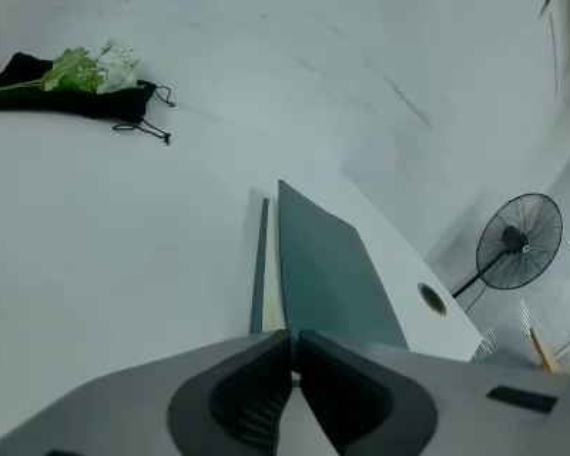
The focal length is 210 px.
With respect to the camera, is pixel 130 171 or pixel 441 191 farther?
pixel 441 191

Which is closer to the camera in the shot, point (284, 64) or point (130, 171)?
point (130, 171)

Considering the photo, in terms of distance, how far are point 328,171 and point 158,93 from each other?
0.457 meters

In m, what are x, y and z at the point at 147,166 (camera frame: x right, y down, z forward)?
(-0.159, -0.071, 0.222)

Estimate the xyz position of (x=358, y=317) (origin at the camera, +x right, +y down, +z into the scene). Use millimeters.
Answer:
(68, 83, 187)

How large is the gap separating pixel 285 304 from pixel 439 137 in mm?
949

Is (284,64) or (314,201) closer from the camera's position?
(314,201)

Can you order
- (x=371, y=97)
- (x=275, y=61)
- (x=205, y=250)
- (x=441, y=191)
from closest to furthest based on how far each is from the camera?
(x=205, y=250)
(x=275, y=61)
(x=371, y=97)
(x=441, y=191)

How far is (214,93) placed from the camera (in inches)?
17.07

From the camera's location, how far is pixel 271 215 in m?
0.264

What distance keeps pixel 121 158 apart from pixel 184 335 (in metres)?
0.211

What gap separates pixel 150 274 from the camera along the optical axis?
138 millimetres

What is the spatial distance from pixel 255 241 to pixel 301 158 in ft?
1.248

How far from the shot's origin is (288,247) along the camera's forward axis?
22.4 cm

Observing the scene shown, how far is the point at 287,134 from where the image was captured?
22.14 inches

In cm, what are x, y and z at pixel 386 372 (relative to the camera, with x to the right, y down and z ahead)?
(3.5, 5.1, 6.3)

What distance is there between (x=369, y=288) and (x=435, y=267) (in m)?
2.233

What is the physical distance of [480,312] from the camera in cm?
147.2

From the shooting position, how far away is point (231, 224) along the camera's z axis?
219mm

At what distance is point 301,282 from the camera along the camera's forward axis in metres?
0.191

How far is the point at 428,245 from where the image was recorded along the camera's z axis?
145.0 centimetres

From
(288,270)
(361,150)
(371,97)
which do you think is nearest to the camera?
(288,270)

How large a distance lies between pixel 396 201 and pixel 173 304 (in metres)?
1.014
